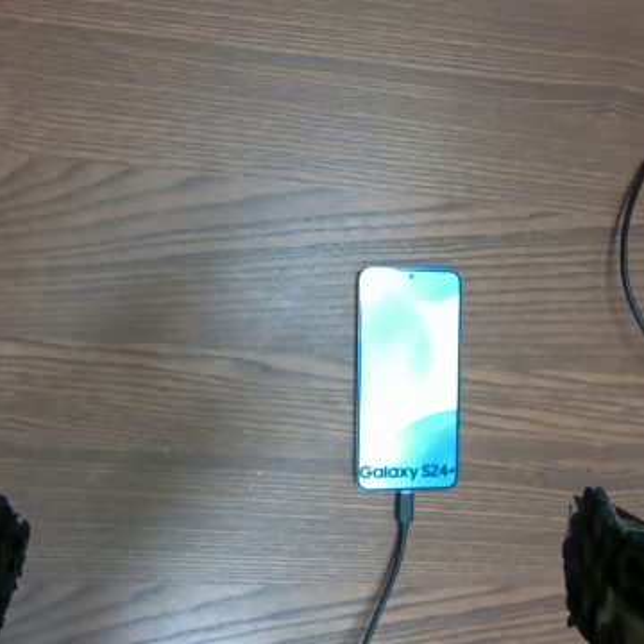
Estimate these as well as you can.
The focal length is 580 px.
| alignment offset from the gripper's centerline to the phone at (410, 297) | 77 mm to the right; 94 mm down. |
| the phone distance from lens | 415 mm. |
